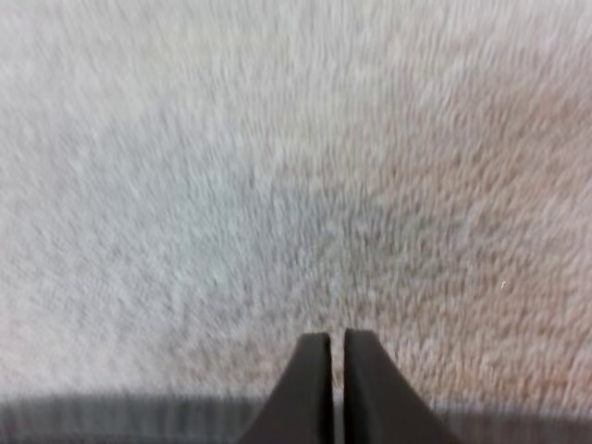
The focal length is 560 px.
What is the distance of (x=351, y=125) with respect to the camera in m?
0.18

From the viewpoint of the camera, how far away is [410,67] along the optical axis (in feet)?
0.57

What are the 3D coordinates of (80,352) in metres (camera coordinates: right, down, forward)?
(-0.072, 0.040, 0.185)

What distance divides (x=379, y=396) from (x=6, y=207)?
0.17m

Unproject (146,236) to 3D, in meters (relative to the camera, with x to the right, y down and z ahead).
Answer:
(-0.051, 0.002, 0.186)

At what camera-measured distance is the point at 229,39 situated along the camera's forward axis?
0.621ft

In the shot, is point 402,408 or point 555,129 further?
point 555,129

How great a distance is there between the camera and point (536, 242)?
16.0 centimetres

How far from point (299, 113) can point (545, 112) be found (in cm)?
7.3

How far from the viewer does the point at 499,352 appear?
158mm

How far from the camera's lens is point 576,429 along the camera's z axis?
0.496 feet

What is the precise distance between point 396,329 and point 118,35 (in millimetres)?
138

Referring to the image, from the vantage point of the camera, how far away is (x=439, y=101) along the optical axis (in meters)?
0.17

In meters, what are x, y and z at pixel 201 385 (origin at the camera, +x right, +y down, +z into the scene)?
(-0.031, 0.048, 0.175)

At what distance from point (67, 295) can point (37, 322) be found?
0.044 ft

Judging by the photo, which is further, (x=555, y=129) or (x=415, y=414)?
(x=555, y=129)

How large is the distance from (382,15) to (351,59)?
1.6 cm

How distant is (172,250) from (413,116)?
0.09 meters

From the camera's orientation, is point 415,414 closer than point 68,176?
Yes

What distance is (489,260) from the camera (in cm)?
16.2

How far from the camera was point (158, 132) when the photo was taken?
19.1cm
